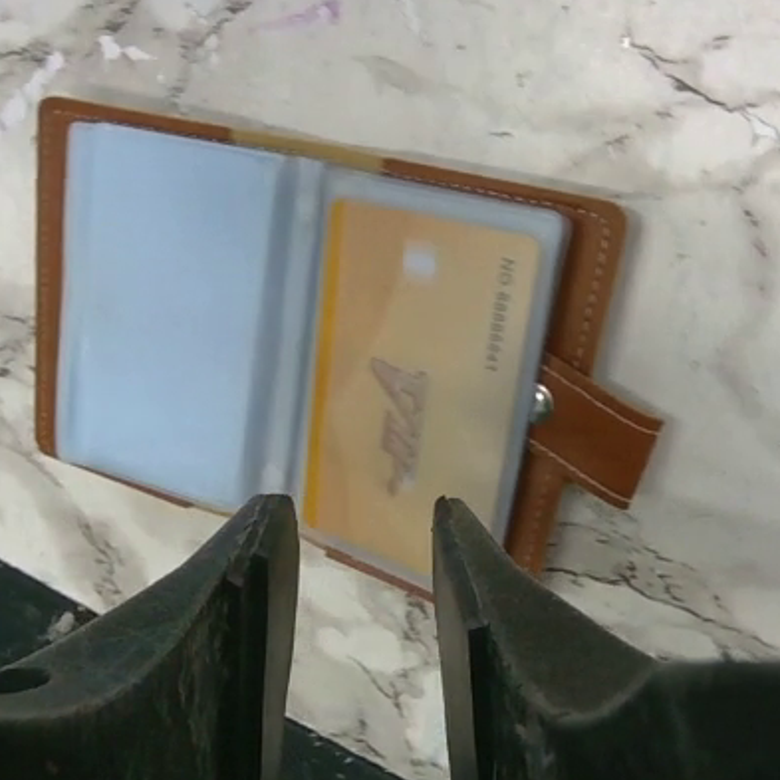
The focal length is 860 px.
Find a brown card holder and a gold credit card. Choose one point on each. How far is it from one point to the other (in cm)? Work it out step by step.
Brown card holder: at (594, 439), depth ≈ 18.8 cm
Gold credit card: at (431, 276), depth ≈ 19.2 cm
Difference in the image plane ≈ 5.1 cm
Depth difference = 19.2 − 18.8 = 0.4 cm
Distance = √(difference in the image plane² + depth difference²) = √(5.1² + 0.4²) = 5.1 cm
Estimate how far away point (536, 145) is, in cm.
18.7
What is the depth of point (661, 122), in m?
0.17
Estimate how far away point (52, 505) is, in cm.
28.6
